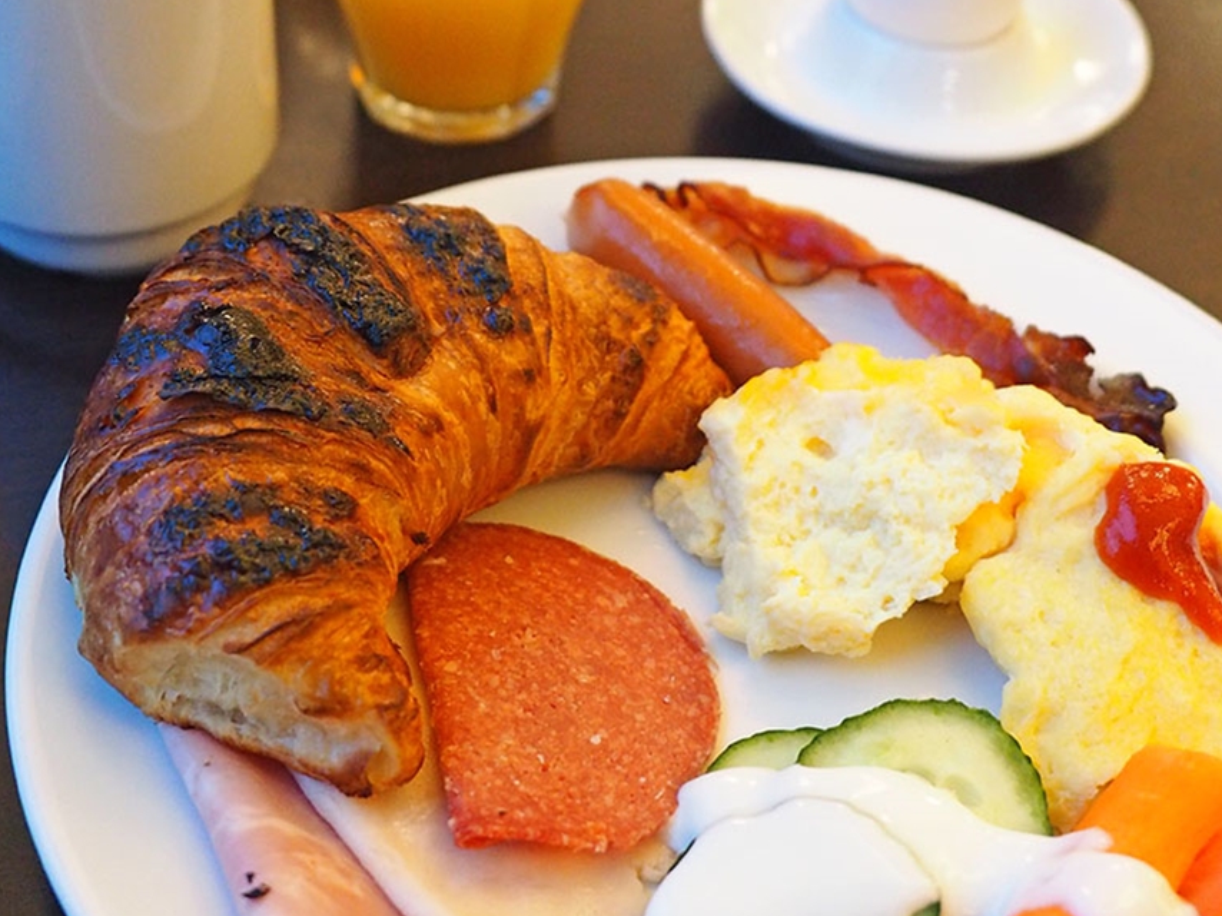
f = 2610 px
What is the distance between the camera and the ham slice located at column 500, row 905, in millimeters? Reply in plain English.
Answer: The range from the camera to the ham slice located at column 500, row 905 is 444 mm.
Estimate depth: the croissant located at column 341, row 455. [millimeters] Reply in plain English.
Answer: The camera is separated from the croissant located at column 341, row 455 by 475 mm.
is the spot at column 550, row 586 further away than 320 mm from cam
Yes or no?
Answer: Yes.
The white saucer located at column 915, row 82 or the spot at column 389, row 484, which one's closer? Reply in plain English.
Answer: For the spot at column 389, row 484 versus the white saucer located at column 915, row 82, closer to the camera is the spot at column 389, row 484.
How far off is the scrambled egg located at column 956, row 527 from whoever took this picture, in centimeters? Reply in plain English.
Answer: The camera is separated from the scrambled egg located at column 956, row 527 by 50.6 cm.
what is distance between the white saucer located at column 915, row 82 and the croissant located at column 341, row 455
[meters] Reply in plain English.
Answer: Measured point to point, the white saucer located at column 915, row 82 and the croissant located at column 341, row 455 are 0.227 m apart.
